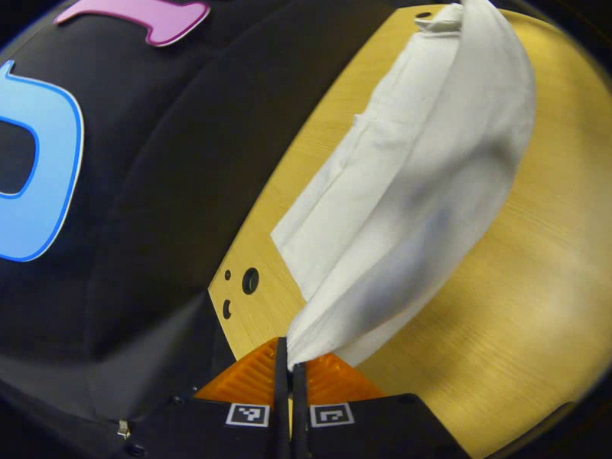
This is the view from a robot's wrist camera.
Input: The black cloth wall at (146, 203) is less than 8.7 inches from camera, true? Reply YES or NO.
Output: NO
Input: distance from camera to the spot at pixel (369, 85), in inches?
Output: roughly 14.6 inches
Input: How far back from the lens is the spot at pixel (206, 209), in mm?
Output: roughly 422 millimetres
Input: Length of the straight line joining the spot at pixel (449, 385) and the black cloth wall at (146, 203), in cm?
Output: roughly 47.6 centimetres
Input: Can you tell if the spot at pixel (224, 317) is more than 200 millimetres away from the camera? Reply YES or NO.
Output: YES
